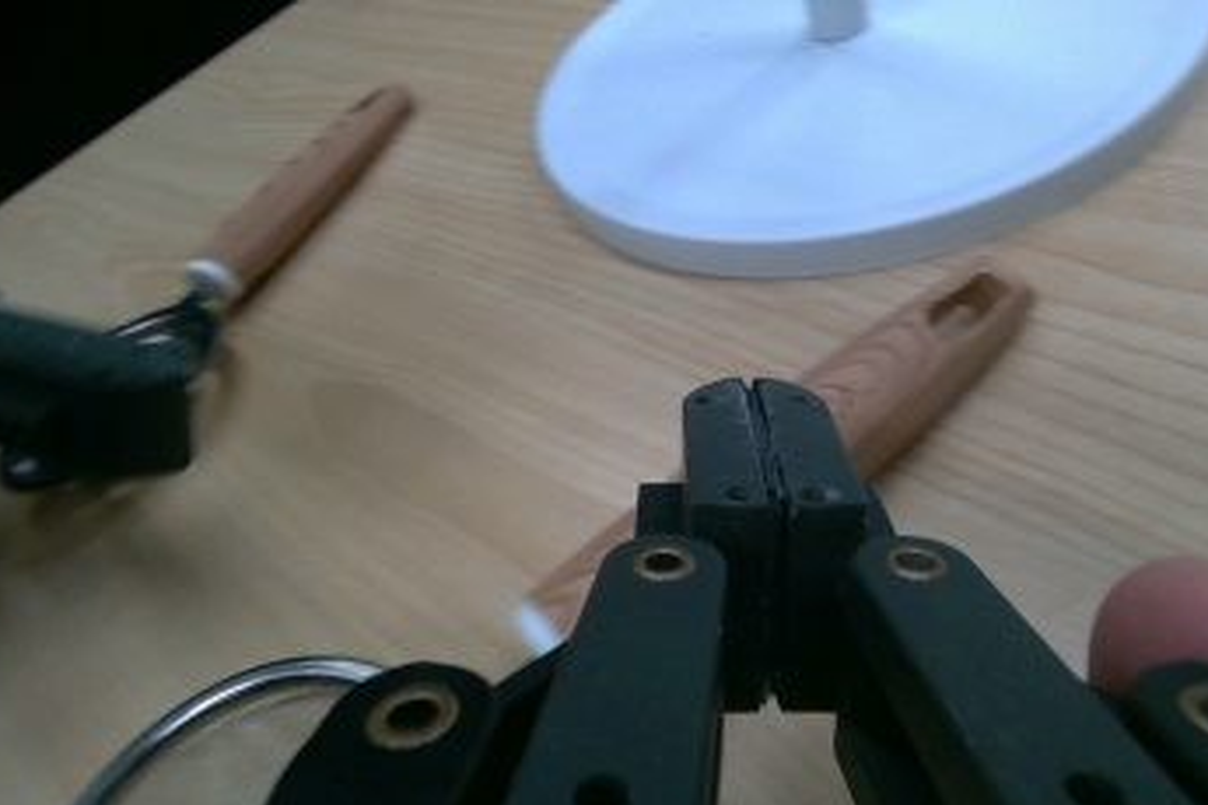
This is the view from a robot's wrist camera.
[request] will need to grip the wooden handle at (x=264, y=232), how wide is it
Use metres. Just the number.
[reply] 0.020
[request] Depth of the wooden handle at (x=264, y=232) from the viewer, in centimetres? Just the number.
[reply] 26.2
